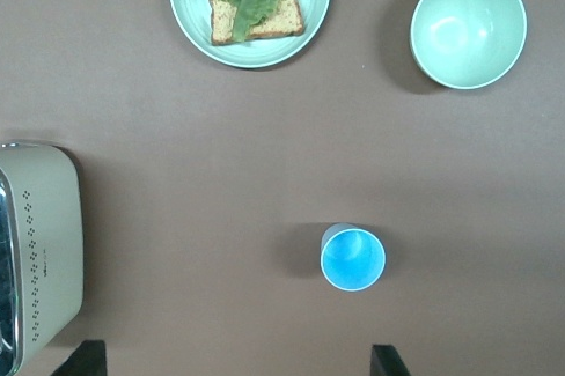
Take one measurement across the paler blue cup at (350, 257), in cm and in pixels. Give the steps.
Real size ~ 8.1 cm
Edges: (321, 257), (384, 257)
Size in pixels = 384 - 321 = 63 px
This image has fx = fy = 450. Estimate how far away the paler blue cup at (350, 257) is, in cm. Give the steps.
Distance = focal length * real size / size in pixels = 450 * 8.1 / 63 = 57.9 cm
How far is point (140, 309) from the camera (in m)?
0.64
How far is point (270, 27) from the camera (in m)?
0.55
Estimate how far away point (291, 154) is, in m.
0.60
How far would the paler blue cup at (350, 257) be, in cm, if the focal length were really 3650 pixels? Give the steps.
Distance = focal length * real size / size in pixels = 3650 * 8.1 / 63 = 469.3 cm
